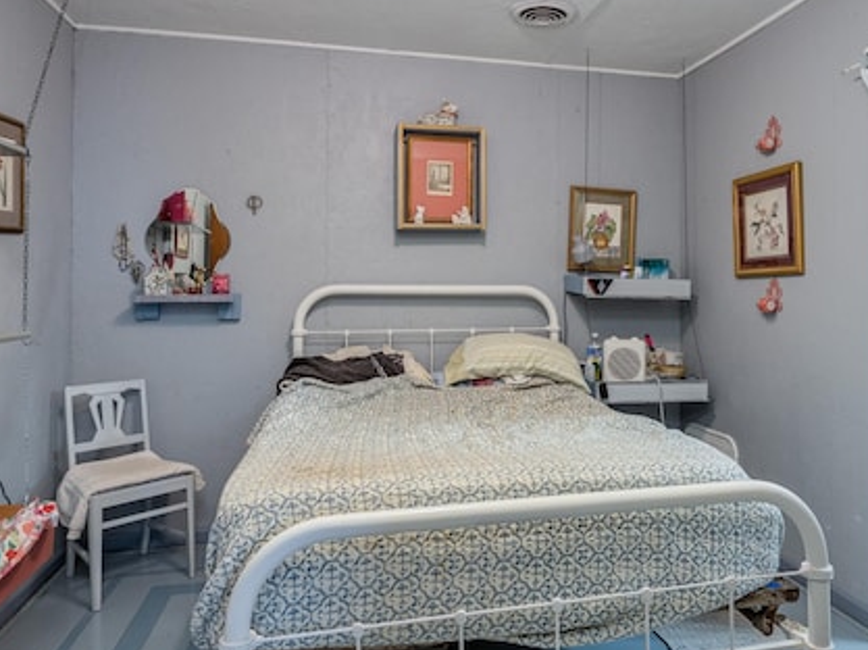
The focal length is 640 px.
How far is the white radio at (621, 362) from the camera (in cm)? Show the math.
Edge pixels: (624, 338), (624, 382)
Actual span ~ 23.9 cm
Span in the image = 382 - 338 = 44 px
Distance from the camera = focal length * actual span / span in the image = 640 * 23.9 / 44 = 347.6 cm
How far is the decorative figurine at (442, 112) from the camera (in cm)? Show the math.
Edge pixels: (416, 121), (458, 121)
Actual span ~ 22.7 cm
Span in the image = 458 - 416 = 42 px
Distance from the camera = focal length * actual span / span in the image = 640 * 22.7 / 42 = 345.9 cm
